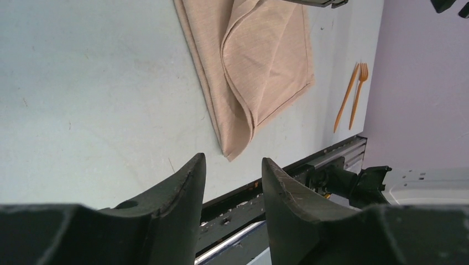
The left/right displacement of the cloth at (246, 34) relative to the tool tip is 1.5 cm right.
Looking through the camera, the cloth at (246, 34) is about 27.8 cm away.
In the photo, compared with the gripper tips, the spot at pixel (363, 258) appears lower.
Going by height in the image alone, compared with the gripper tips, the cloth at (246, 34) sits higher.
